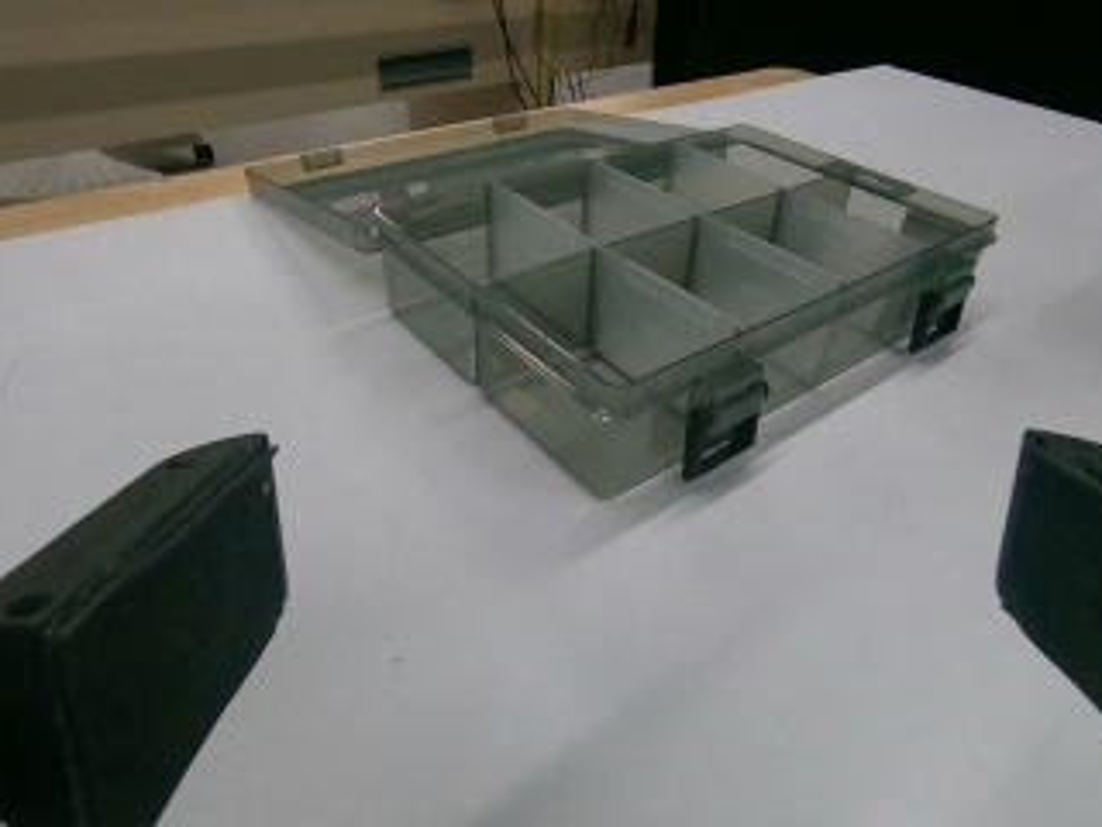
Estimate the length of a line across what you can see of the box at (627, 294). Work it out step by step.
True span: about 21.1 cm
Endpoints: (419, 334), (994, 224)
Apparent span = sqrt((994 - 419)^2 + (334 - 224)^2) = 585 px
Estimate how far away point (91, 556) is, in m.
0.061
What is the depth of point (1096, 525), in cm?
7.1
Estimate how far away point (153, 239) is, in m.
0.323
